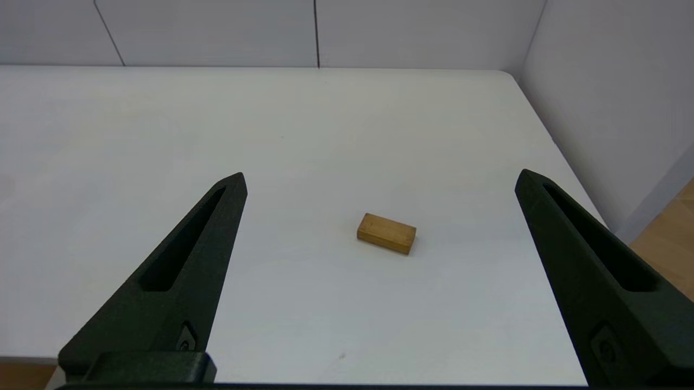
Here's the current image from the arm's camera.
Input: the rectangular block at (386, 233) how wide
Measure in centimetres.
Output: 3.0 centimeters
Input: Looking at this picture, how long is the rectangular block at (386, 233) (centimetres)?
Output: 5.7 centimeters
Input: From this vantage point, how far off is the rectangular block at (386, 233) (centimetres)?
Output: 35.5 centimeters
